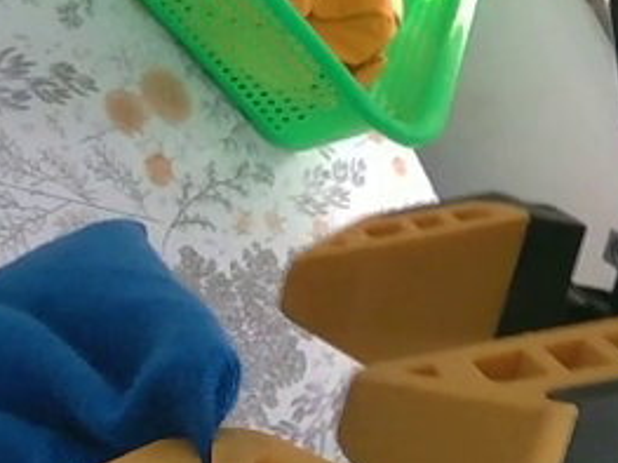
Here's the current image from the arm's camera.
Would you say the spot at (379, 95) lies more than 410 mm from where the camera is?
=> Yes.
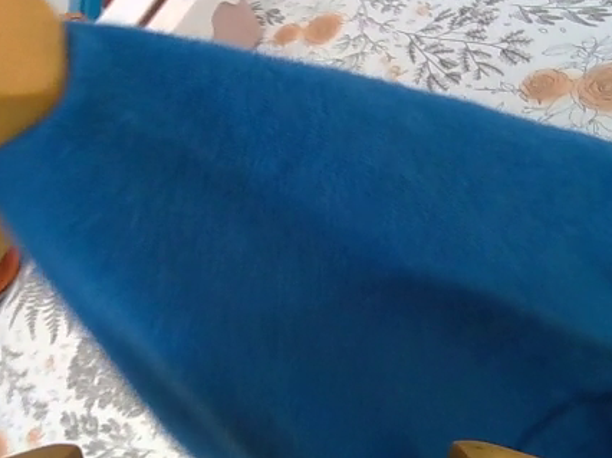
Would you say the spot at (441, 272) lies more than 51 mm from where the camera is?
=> Yes.
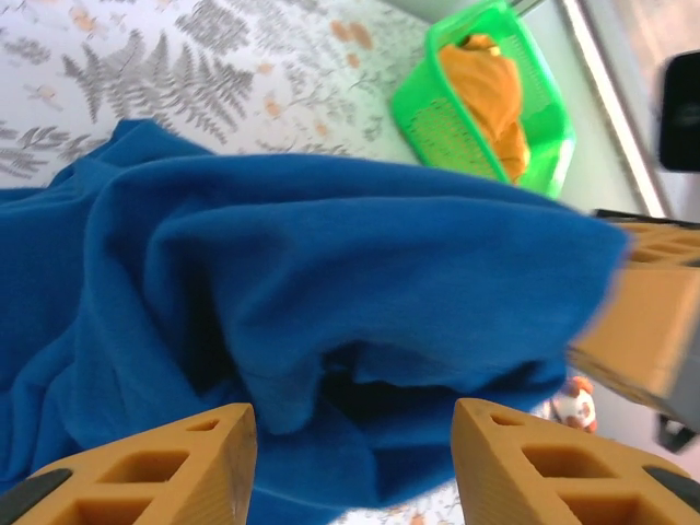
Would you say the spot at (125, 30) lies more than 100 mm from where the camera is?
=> Yes.
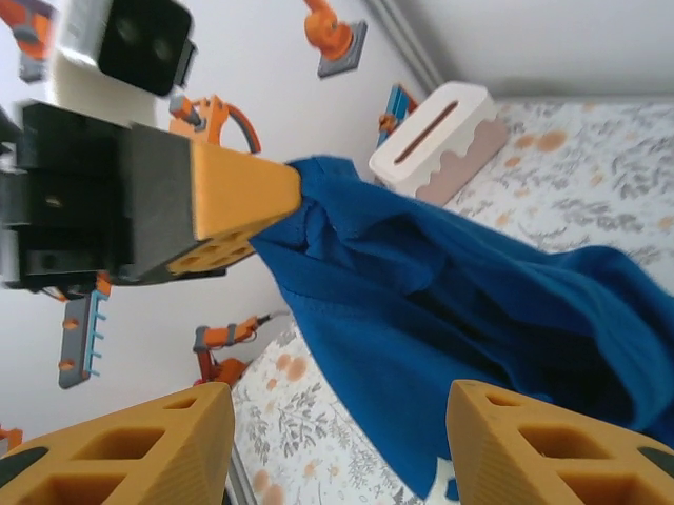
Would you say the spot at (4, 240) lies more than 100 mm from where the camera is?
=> Yes.
